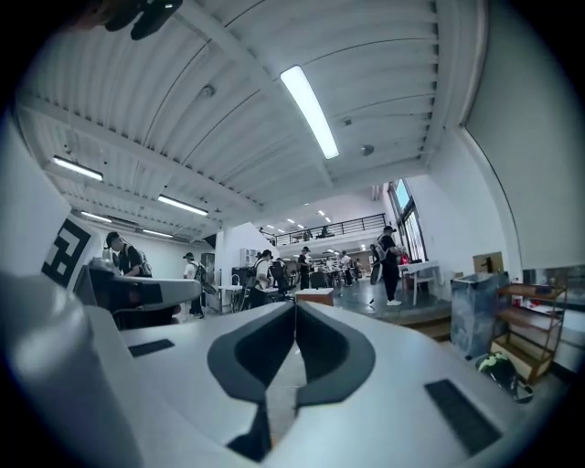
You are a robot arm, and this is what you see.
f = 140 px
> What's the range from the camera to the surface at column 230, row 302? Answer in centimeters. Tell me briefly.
The surface at column 230, row 302 sits about 341cm away.
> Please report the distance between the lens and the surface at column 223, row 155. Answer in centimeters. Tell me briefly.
Roughly 179cm from the viewpoint.
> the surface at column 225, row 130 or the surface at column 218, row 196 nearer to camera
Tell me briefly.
The surface at column 225, row 130 is in front.
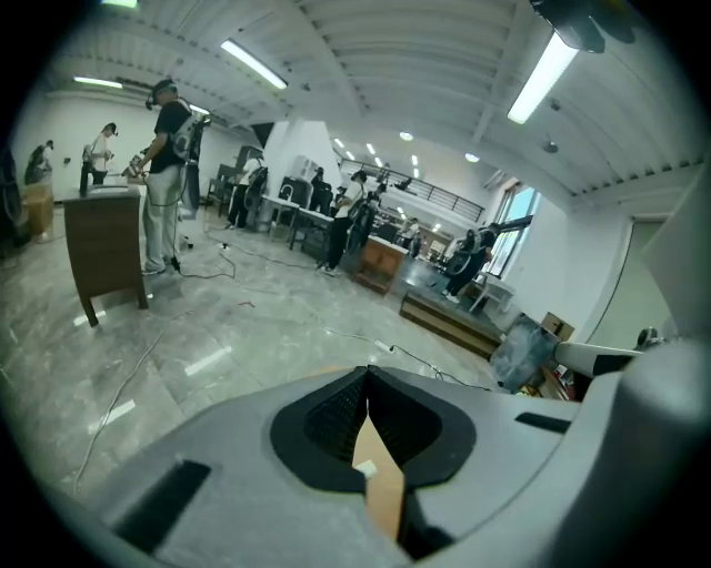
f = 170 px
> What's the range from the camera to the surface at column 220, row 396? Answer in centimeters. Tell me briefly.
The surface at column 220, row 396 sits about 57cm away.
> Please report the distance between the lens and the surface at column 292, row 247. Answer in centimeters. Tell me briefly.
Roughly 297cm from the viewpoint.
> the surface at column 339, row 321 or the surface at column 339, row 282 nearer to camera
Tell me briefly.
The surface at column 339, row 321 is in front.
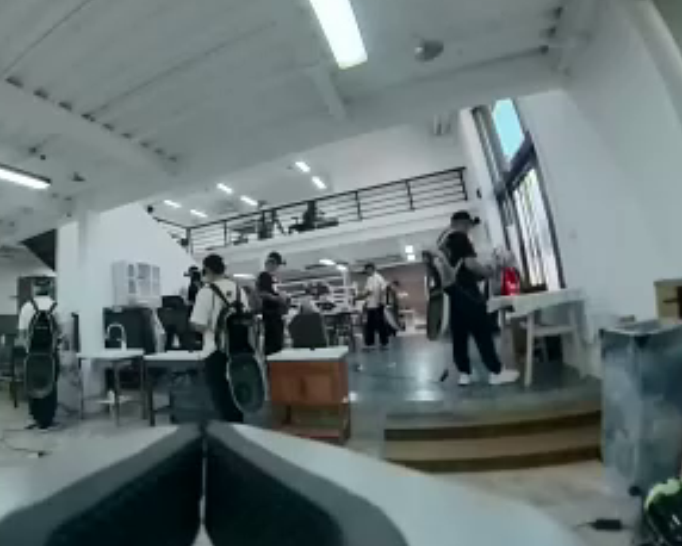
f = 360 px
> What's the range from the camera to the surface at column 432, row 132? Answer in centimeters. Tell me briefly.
The surface at column 432, row 132 sits about 505cm away.
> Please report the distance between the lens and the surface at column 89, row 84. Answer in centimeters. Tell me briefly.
Roughly 189cm from the viewpoint.
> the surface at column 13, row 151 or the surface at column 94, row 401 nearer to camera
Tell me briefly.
The surface at column 13, row 151 is in front.
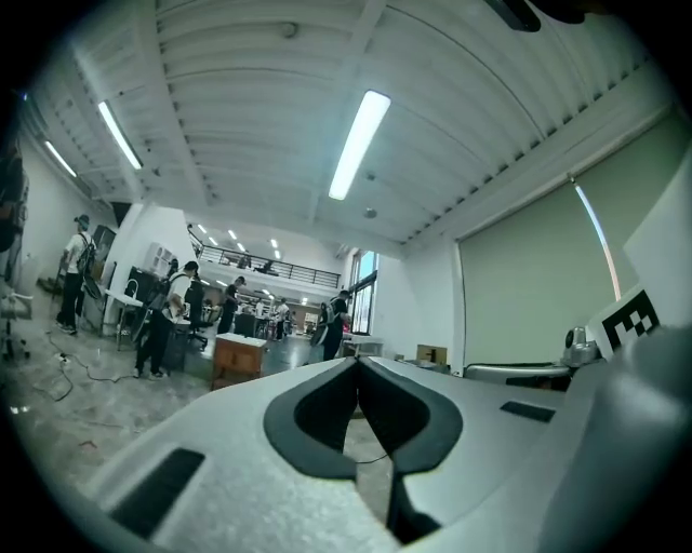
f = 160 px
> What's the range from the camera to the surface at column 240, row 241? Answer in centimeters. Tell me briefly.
The surface at column 240, row 241 sits about 391cm away.
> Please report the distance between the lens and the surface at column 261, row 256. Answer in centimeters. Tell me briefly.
Roughly 412cm from the viewpoint.
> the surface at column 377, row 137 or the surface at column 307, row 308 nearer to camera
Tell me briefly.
The surface at column 377, row 137 is in front.
